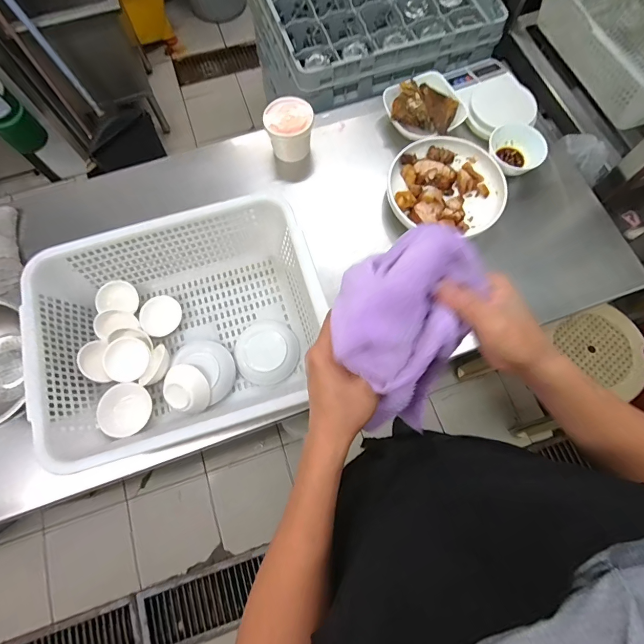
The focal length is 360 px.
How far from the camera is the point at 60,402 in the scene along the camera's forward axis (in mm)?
538

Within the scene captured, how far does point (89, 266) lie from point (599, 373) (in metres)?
1.254

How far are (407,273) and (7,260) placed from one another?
2.482ft

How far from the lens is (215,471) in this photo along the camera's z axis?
1.389 meters

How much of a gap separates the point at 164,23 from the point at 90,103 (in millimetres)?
833

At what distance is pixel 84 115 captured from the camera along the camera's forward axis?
1537 millimetres

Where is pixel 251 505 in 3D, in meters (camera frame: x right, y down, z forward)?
(-0.267, 0.691, 1.370)

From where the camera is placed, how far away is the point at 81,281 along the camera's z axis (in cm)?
62.2

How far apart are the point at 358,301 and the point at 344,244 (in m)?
0.454

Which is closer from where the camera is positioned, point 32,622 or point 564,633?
point 564,633

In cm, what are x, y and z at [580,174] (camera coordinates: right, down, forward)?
(53.4, -30.5, 75.1)

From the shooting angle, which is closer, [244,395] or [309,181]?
[244,395]

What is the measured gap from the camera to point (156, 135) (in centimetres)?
167.2

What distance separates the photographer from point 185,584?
50.14 inches

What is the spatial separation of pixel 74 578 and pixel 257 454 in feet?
2.436

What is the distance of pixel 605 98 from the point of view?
2.481 ft

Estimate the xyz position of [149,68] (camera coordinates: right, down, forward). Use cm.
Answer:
(-89.2, -131.3, 188.4)

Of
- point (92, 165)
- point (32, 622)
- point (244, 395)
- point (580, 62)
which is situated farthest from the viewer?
point (92, 165)

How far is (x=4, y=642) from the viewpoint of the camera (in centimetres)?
122.8

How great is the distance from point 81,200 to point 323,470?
0.772 meters

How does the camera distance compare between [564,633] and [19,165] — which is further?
[19,165]

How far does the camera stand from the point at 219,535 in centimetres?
132.2

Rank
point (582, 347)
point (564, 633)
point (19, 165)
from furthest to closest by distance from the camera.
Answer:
point (19, 165) → point (582, 347) → point (564, 633)
